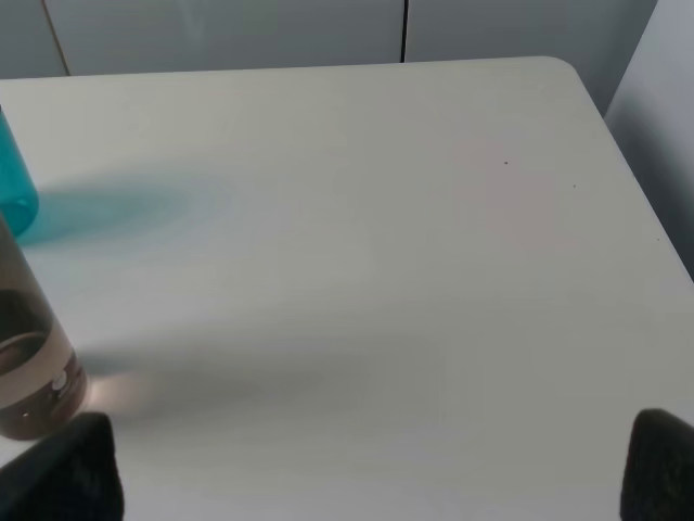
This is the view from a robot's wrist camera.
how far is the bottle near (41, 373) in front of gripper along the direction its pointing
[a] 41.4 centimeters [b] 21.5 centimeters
b

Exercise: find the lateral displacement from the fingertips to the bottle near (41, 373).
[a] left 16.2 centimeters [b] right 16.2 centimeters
a

